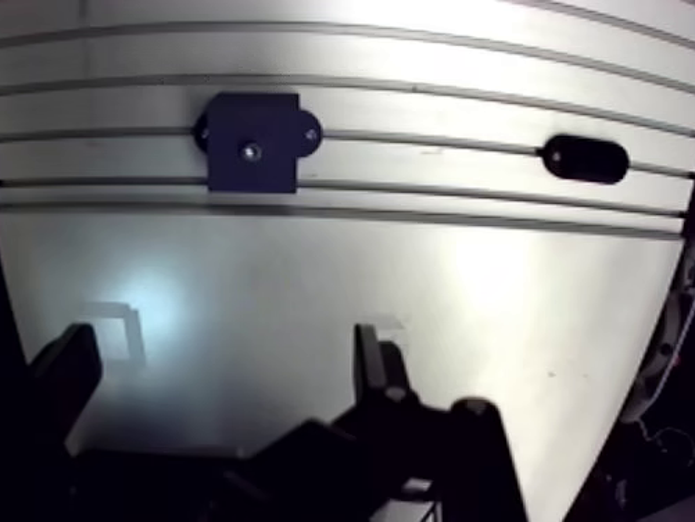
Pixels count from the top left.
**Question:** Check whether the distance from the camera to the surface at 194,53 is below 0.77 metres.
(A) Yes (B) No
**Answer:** A

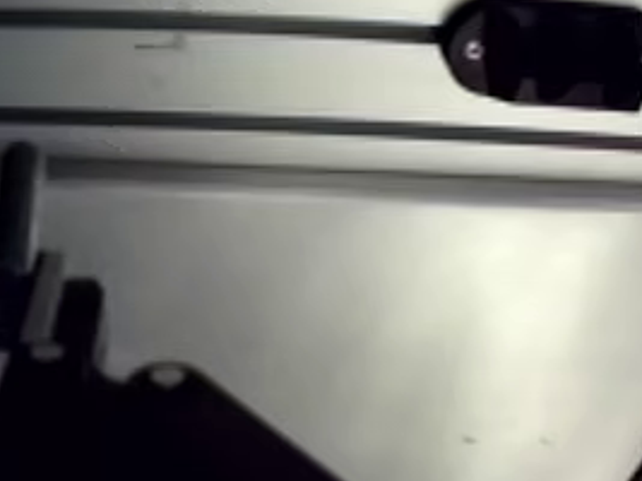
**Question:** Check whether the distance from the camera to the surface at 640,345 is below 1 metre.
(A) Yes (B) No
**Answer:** A

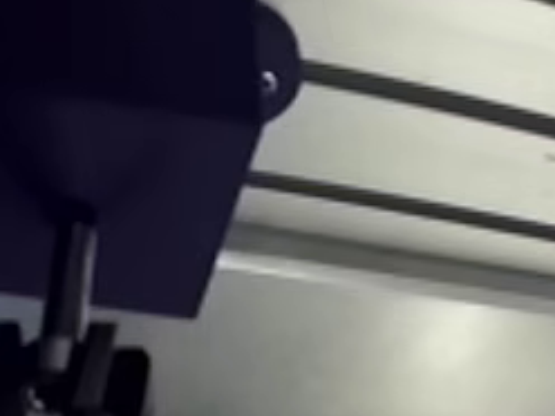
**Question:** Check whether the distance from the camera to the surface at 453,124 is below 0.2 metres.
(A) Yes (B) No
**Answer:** B

